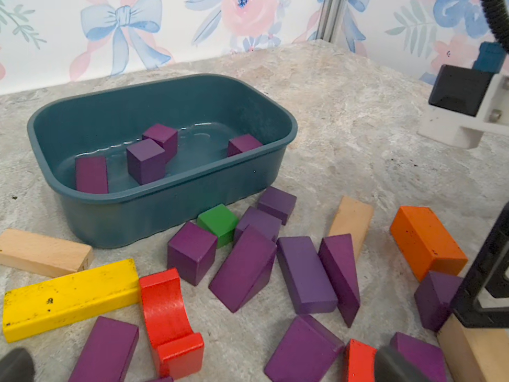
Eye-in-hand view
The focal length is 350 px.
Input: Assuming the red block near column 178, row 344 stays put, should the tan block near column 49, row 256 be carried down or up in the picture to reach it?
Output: down
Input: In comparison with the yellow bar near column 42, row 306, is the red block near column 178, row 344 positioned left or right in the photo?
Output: right
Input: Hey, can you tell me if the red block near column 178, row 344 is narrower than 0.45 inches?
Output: No.
